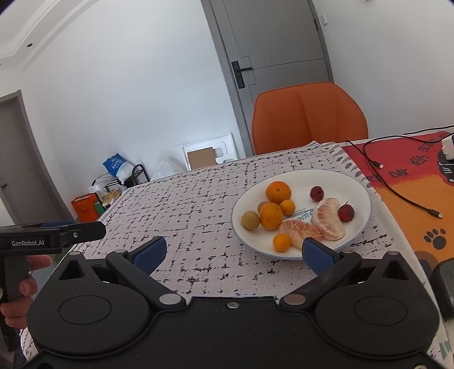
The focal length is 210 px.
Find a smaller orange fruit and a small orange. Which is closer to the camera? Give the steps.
Smaller orange fruit: pixel (281, 242), depth ≈ 25.8 cm
Small orange: pixel (278, 191), depth ≈ 33.9 cm
Comparison: 25.8 < 33.9
Closer to the camera: smaller orange fruit
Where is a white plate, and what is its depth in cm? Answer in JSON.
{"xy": [336, 185], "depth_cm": 32.3}
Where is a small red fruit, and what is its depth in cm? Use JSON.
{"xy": [317, 194], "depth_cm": 32.7}
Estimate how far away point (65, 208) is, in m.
2.165
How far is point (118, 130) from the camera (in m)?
1.839
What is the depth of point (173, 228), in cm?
39.1
